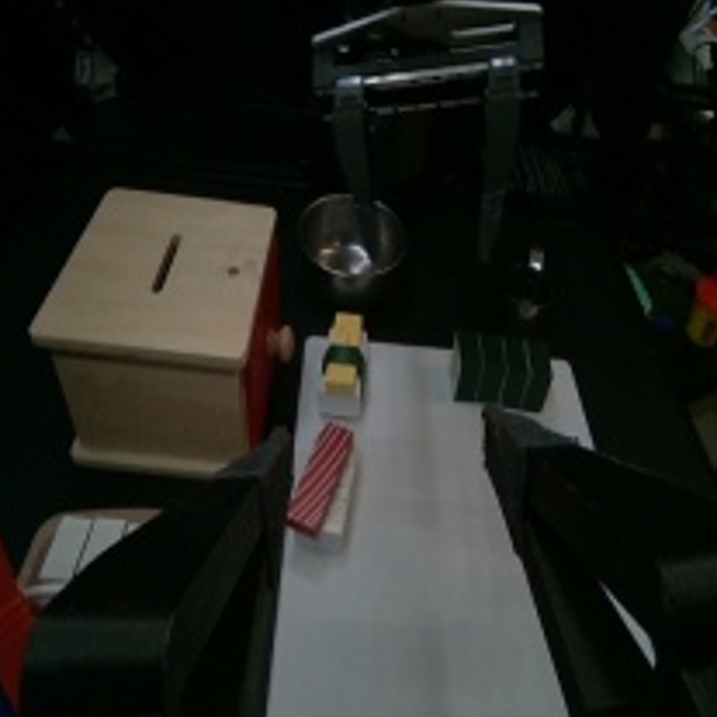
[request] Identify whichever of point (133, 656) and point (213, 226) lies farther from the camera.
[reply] point (213, 226)
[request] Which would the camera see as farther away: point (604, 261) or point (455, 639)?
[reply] point (604, 261)
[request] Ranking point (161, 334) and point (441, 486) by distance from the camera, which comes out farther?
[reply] point (441, 486)
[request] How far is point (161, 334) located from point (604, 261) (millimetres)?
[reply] 512
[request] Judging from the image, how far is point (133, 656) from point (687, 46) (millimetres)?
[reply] 1281
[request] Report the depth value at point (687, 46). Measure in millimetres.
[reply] 1039
